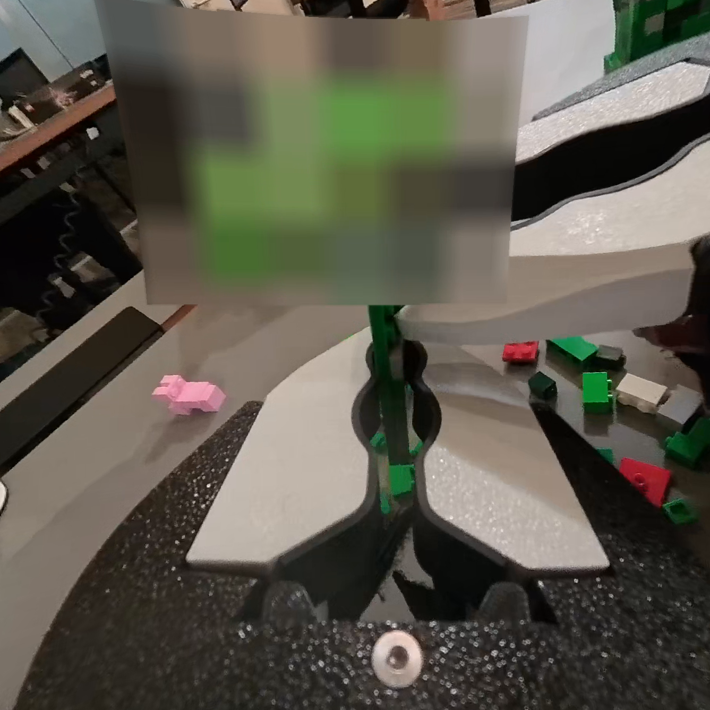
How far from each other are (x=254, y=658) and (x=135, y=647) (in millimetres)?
17

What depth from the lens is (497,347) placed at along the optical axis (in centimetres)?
22.5

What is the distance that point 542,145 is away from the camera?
10.2 centimetres

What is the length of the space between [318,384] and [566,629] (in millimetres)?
67

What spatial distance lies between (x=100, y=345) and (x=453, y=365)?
0.437 meters

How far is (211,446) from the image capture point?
86 millimetres

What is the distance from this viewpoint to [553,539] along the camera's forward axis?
0.210 ft

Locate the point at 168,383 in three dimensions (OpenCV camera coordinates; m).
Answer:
(-0.122, 0.020, 0.298)

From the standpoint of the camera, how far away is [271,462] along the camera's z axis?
8.2 centimetres

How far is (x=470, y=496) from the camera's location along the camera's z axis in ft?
0.235

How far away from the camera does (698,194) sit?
70 millimetres

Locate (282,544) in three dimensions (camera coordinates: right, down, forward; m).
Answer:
(-0.011, 0.029, 0.067)

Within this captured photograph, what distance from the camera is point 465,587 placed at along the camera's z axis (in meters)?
0.069

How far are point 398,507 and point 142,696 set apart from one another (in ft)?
0.491

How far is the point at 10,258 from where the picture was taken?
1.485m

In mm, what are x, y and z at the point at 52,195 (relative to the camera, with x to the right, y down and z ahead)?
(-928, -491, 1439)
